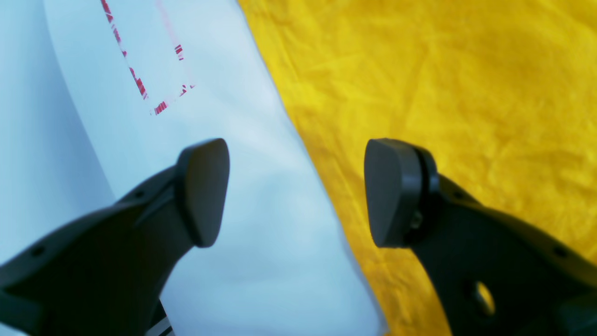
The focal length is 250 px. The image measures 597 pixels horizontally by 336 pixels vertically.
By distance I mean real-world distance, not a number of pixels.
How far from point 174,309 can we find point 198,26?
0.360 metres

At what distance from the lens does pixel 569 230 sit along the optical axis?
0.463ft

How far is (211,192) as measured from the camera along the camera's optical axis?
0.097 m

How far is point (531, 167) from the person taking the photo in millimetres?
145

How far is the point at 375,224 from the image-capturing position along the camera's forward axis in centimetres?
9.4

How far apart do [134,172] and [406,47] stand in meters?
0.342

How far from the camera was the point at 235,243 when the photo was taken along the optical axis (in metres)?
0.269

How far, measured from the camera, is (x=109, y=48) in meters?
0.305

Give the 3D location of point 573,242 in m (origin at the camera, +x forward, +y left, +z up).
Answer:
(0.141, -0.153, -0.041)

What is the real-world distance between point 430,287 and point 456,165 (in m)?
0.092

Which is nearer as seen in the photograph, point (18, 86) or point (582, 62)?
point (582, 62)

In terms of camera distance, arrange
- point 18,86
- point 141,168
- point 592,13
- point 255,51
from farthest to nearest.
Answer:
point 18,86
point 141,168
point 255,51
point 592,13

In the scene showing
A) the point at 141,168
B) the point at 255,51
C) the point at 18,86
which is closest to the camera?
the point at 255,51

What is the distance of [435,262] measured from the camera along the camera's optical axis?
76 millimetres

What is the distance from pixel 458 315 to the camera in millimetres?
69

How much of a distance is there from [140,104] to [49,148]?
338 mm

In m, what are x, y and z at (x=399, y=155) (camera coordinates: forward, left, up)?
(0.077, -0.029, 0.005)

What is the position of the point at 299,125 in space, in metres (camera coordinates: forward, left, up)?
(0.210, 0.004, 0.037)

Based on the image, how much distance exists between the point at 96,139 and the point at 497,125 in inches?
18.03

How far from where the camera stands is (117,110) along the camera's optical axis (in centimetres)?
32.2

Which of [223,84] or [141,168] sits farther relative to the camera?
[141,168]

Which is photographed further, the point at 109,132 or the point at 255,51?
the point at 109,132

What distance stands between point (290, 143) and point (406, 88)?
0.325 ft
